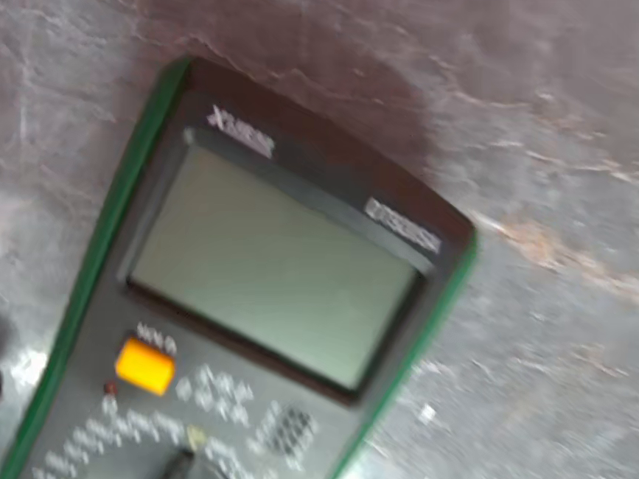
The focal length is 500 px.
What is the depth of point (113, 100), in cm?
13.1
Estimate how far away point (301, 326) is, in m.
0.129
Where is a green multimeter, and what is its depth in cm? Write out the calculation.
Pixel: (275, 266)
Opposite edges: (58, 333), (335, 476)
Apparent size = √((335 − 58)² + (476 − 333)²) = 312 px
Actual size ≈ 8.0 cm
Distance = focal length × actual size ÷ apparent size = 500 × 8.0 ÷ 312 = 12.8 cm
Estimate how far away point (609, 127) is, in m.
0.154
